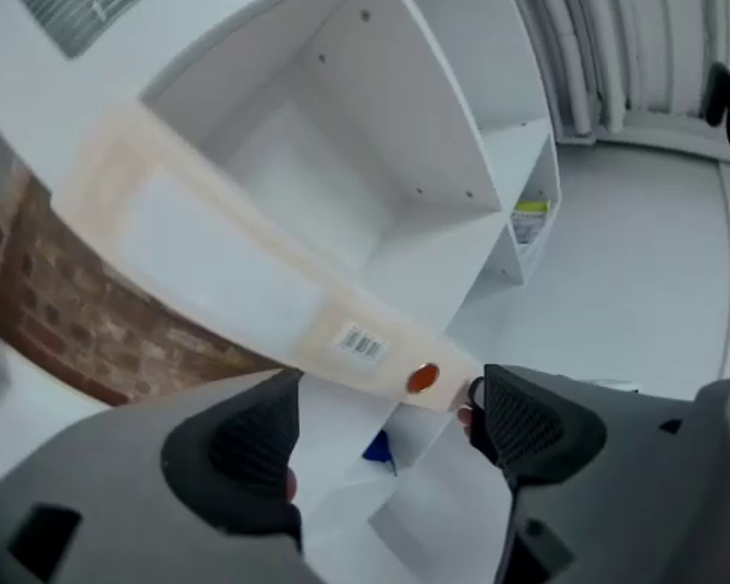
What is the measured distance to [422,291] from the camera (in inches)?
15.02

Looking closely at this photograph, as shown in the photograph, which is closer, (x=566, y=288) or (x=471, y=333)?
(x=471, y=333)

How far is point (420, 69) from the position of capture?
187mm

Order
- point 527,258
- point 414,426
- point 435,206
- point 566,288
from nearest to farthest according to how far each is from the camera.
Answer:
point 435,206 → point 527,258 → point 414,426 → point 566,288

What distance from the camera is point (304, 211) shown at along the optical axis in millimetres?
396

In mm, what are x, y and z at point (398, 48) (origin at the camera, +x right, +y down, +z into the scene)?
(30, -280, 174)

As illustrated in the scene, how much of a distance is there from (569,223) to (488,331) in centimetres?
70.4

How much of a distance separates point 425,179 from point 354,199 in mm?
148

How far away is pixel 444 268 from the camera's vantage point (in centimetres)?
36.9

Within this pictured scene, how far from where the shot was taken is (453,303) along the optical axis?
33.7 cm

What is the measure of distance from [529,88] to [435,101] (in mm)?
341

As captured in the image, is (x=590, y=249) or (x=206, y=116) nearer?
(x=206, y=116)

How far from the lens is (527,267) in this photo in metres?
0.52

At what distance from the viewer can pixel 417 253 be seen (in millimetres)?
421

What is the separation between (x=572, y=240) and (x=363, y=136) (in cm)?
91.1

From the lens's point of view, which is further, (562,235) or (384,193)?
(562,235)

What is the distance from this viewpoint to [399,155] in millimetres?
376

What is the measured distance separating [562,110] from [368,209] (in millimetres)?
1178

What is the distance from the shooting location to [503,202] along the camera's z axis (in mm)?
323

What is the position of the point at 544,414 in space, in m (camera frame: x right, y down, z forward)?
(0.044, 0.033, 0.046)

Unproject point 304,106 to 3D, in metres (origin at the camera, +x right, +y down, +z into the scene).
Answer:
(-0.113, -0.312, 0.310)

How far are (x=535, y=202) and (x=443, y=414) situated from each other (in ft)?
2.18

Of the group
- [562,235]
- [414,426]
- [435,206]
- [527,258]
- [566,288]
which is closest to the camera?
[435,206]
